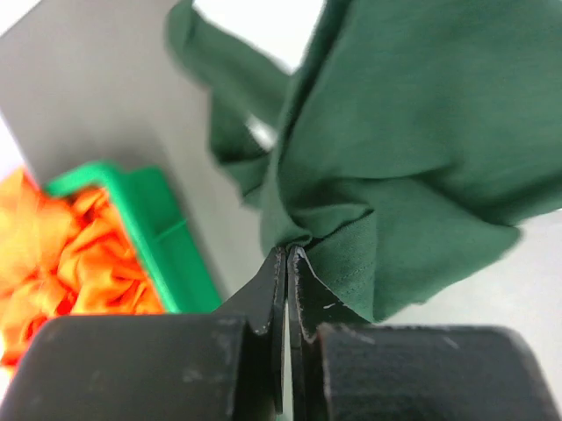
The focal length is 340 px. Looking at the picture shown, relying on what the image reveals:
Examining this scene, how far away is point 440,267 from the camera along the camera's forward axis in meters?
0.206

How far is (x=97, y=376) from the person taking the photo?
31mm

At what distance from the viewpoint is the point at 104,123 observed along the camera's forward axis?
27.9 centimetres

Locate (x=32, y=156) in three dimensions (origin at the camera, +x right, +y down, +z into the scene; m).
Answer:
(-0.243, -0.052, 0.325)

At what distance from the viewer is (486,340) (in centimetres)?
3.2

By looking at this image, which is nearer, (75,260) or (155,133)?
(75,260)

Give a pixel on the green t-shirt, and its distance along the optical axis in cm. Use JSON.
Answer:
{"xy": [413, 149], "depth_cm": 19.8}

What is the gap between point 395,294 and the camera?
0.216 meters

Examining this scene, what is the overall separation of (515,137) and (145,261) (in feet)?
0.768

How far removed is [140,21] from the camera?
23.5 cm

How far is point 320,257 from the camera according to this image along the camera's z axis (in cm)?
18.0

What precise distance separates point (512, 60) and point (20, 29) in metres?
0.353

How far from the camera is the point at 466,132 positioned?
19.0cm

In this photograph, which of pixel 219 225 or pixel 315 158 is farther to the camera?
pixel 219 225

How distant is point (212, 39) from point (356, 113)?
0.296ft

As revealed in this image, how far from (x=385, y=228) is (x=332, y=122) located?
0.070 meters

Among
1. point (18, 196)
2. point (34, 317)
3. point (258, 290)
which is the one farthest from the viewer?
point (34, 317)

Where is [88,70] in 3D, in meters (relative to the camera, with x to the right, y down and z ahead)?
(-0.155, -0.110, 0.266)
